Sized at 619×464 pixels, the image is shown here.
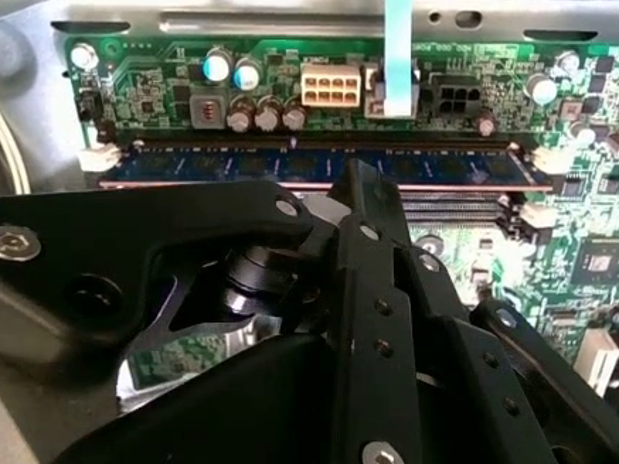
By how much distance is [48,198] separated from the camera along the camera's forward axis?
3.23 inches

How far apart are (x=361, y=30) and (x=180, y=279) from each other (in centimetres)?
12.2

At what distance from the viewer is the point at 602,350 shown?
0.754 ft

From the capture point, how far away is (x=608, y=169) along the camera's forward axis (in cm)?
20.1

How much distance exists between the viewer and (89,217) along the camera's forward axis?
0.272 ft

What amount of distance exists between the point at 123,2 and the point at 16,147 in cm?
6.8

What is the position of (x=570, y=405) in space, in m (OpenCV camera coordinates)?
(0.046, 0.030, 0.096)

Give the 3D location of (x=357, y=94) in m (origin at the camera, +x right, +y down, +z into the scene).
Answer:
(0.015, -0.043, 0.174)

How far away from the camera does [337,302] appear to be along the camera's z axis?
9.2 centimetres

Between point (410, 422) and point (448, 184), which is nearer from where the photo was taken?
point (410, 422)

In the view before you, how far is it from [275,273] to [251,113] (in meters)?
0.089

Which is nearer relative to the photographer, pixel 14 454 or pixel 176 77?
pixel 14 454

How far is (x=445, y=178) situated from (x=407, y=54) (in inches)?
1.54

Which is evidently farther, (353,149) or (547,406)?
(353,149)

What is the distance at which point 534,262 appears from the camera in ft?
0.731

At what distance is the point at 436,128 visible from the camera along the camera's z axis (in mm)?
192

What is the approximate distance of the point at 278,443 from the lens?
0.069m

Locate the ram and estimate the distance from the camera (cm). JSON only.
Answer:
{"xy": [242, 167], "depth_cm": 17.2}
